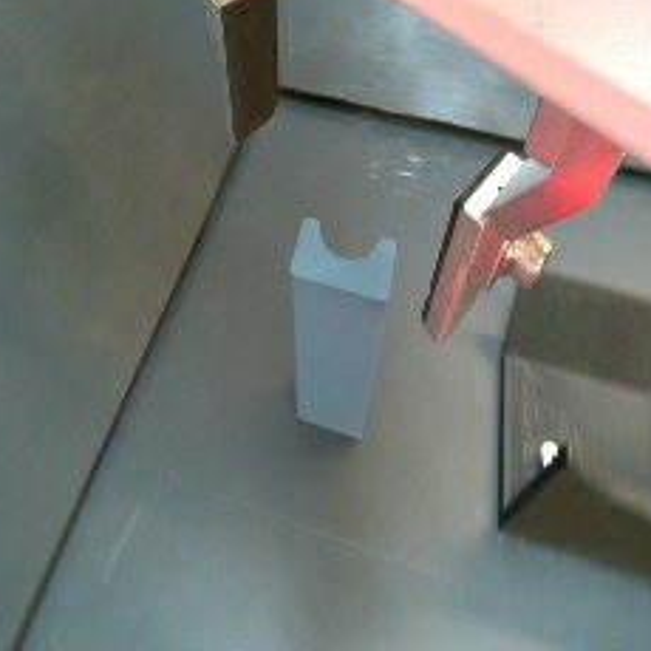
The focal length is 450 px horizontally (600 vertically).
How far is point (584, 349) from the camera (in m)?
0.251
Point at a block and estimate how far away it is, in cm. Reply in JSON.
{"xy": [341, 304], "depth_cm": 17.4}
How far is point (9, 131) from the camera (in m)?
0.225
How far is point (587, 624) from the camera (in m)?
0.204
